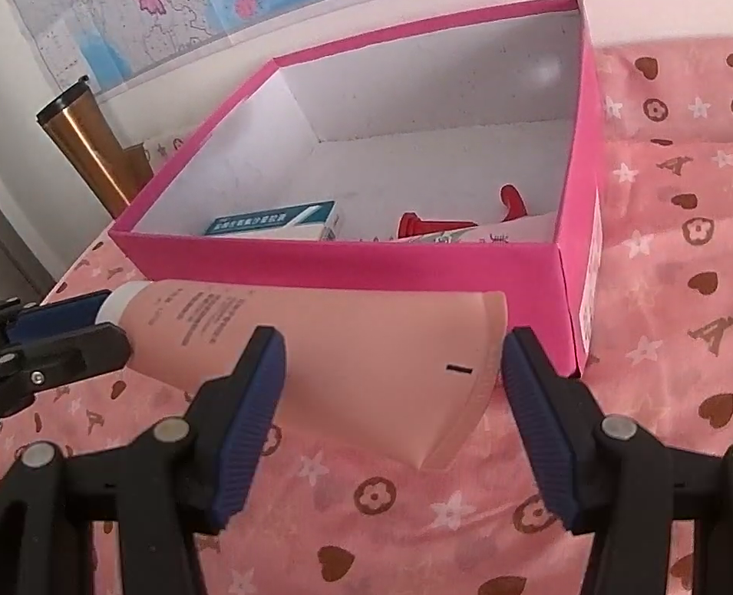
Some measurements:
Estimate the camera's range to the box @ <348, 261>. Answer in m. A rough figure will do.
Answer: 0.19 metres
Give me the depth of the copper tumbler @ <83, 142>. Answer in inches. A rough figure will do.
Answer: 19 inches
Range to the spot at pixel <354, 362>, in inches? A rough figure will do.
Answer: 5 inches
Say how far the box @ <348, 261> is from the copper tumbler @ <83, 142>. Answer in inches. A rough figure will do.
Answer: 19 inches
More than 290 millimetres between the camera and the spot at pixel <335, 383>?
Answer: nope
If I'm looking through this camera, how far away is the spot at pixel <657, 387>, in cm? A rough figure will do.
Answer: 19 centimetres
